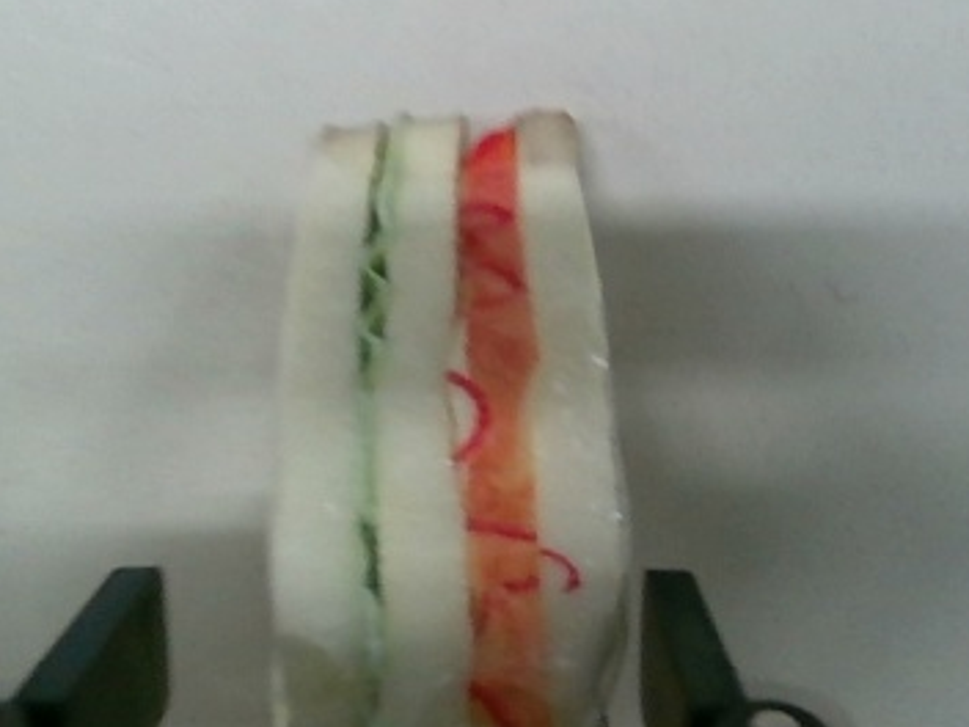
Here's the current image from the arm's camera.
required lateral move for the tray located at (x=937, y=15)	right
the tray located at (x=937, y=15) along-axis offset from the fingertips (cm)	6
hand-cam up/down offset from the gripper's centerline to the tray located at (x=937, y=15) (cm; positive means up)	9
